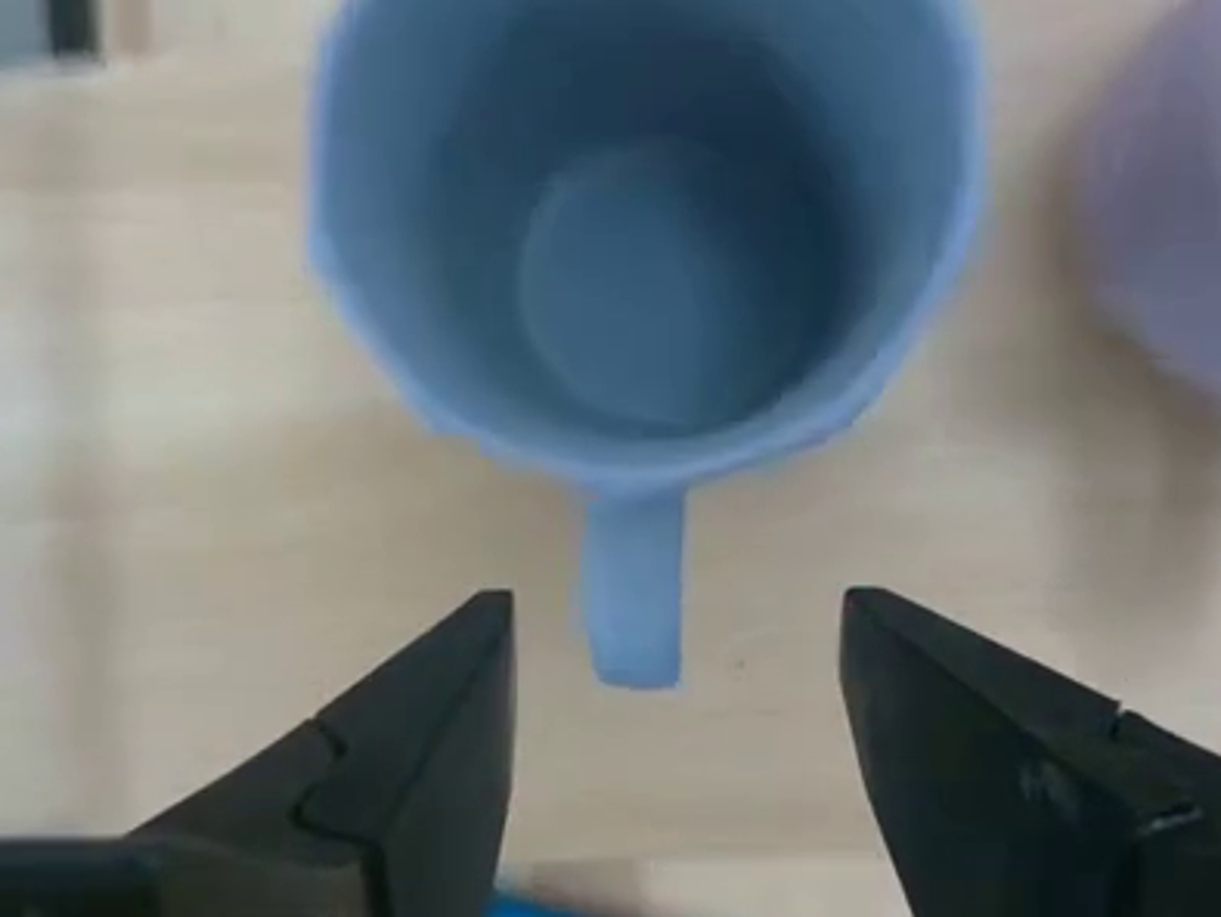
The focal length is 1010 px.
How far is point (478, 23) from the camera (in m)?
0.16
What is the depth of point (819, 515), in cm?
21.8
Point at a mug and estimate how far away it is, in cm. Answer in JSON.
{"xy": [646, 103], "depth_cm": 20.3}
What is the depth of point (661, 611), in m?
0.14
